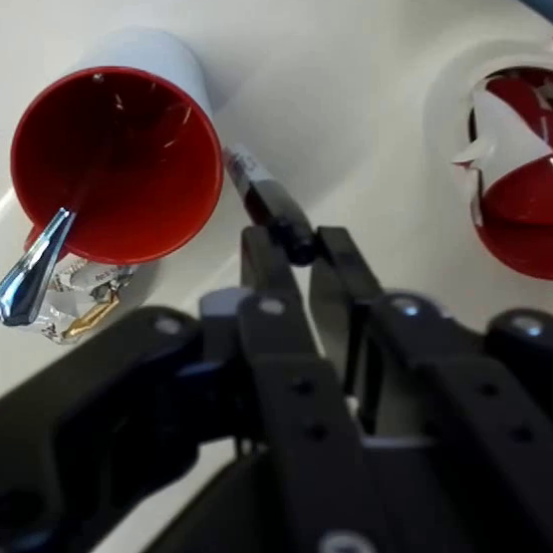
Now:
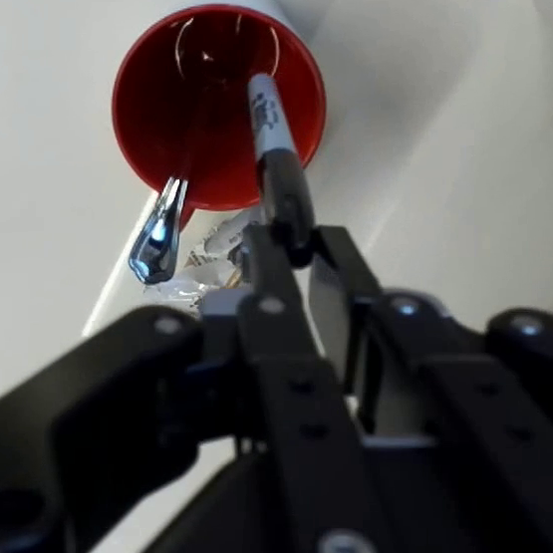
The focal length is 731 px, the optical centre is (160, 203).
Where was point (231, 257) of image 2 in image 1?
[94, 292]
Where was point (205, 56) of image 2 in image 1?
[118, 104]
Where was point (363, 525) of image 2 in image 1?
on the gripper
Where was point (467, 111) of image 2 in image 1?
[343, 207]
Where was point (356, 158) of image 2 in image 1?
[234, 225]
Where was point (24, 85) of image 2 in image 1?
out of view
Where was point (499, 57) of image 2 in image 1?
[383, 167]
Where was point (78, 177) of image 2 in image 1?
out of view
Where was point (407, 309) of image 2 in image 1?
on the gripper
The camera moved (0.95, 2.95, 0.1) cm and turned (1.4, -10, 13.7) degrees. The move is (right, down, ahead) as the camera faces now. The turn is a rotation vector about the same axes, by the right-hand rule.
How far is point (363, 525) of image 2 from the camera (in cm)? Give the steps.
Same point in image 1: it moves with the camera, so can't triangulate
Depth by eye ≈ 7.2 cm
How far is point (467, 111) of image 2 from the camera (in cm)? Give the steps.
Same point in image 1: (343, 207)
Lens distortion: small
Without the rotation = (343, 207) rotated by (-1.4, 10, -13.7) degrees = (483, 164)
Parallax in y = 164 − 111 = 53 px
Pixels from centre = 164 − 203 = -39 px
Depth = (focal length × move down − pixels from centre × move ahead) ÷ parallax = (731 × 2.95 − (-39) × 0.1) ÷ 53 = (2156.45 − (-3.9)) ÷ 53 = 2160.35 ÷ 53 = 40.8 cm
